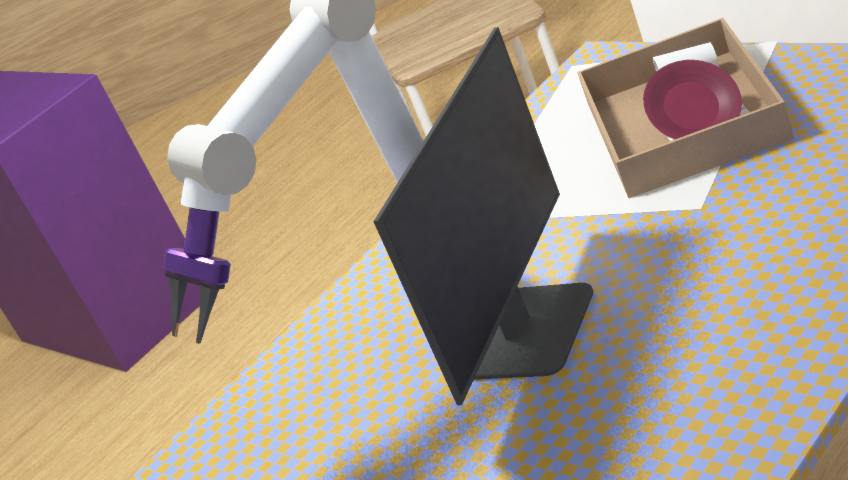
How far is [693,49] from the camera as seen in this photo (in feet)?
8.633

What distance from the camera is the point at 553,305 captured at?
221.0 cm

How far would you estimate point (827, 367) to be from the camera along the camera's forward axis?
1.875 metres

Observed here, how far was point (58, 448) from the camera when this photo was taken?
3623 mm

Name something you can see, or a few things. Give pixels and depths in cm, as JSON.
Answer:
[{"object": "monitor", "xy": [481, 234], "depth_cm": 205.8}]

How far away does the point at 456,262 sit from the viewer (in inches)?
77.92

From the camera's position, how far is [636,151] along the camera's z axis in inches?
99.54

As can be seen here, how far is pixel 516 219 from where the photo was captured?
7.127 feet

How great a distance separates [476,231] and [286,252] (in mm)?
2073

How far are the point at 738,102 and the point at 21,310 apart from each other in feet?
7.785

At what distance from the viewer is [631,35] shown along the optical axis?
174.34 inches

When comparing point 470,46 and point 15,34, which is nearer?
point 470,46

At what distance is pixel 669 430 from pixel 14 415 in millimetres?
2465

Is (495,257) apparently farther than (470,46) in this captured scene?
No

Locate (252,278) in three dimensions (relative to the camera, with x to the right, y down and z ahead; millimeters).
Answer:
(-496, 111, 4005)

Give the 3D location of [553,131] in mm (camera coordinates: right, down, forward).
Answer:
(254, -213, 2714)

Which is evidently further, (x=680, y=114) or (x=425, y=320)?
(x=680, y=114)

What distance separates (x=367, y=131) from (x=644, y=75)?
1925mm
